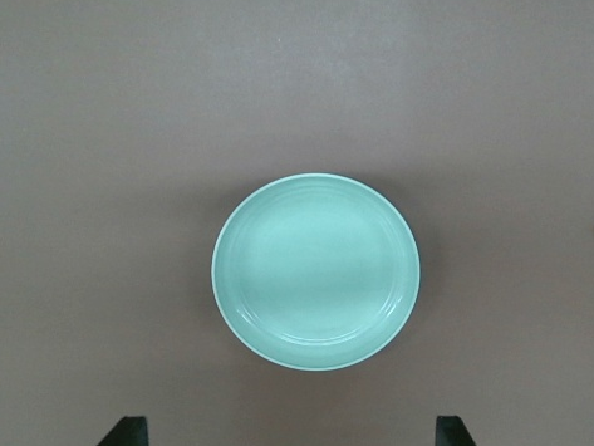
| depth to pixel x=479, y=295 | 48.5 centimetres |
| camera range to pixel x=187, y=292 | 49.5 centimetres |
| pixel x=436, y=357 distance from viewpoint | 50.1 centimetres |
